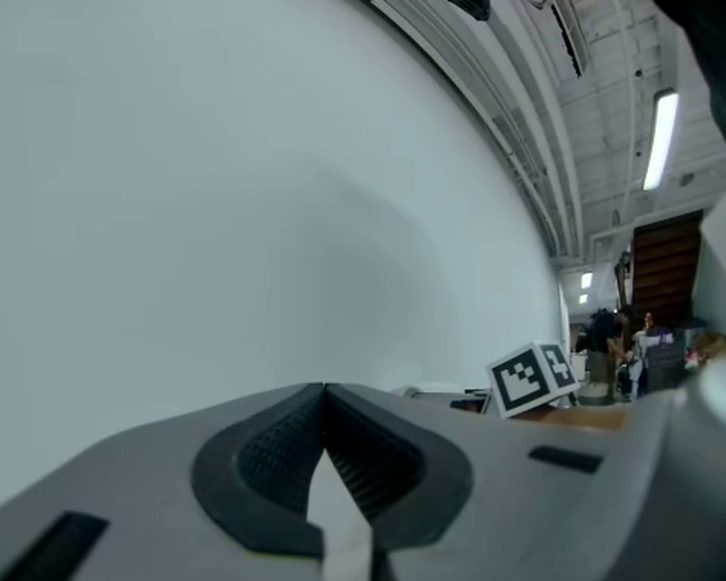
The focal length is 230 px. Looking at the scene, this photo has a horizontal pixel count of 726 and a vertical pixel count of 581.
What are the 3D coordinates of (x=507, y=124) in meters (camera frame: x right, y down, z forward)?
(1.078, -1.119, 1.308)

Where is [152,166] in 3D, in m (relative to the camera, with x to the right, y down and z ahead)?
(-0.253, -0.149, 0.185)

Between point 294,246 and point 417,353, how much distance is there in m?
0.335

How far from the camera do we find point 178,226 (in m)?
0.209

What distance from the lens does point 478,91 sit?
3.563 feet

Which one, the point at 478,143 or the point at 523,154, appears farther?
the point at 523,154

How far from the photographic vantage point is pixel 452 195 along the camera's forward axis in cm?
73.3

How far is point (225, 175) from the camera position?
251 mm

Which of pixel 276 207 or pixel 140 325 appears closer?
pixel 140 325

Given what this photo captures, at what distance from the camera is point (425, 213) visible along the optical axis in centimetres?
58.3

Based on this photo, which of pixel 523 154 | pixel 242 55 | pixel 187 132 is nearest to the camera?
pixel 187 132

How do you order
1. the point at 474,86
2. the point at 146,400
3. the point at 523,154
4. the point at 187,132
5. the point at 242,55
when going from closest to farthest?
the point at 146,400 < the point at 187,132 < the point at 242,55 < the point at 474,86 < the point at 523,154

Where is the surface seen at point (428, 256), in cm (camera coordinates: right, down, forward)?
(16.0, -8.0, 56.1)

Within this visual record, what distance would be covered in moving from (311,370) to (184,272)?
8.27 inches

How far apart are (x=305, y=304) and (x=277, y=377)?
0.348 feet

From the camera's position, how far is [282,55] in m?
0.330

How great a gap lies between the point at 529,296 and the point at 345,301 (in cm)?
151.2

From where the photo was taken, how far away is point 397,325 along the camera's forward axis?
0.451 metres

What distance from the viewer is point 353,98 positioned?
1.508 feet

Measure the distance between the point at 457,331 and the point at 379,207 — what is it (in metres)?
0.396

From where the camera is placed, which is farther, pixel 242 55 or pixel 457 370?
pixel 457 370

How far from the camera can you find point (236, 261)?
10.09 inches

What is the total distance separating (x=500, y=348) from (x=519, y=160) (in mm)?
1699
